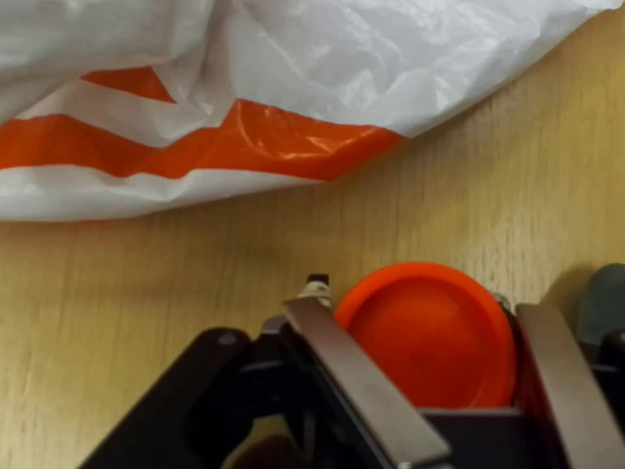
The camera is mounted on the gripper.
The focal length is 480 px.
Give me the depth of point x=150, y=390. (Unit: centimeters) 9 cm
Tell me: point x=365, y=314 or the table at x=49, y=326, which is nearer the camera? Point x=365, y=314
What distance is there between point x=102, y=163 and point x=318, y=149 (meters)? 0.07 m
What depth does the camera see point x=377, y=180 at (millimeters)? 188 mm
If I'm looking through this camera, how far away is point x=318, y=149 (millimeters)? 151 mm
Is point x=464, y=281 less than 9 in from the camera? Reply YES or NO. YES
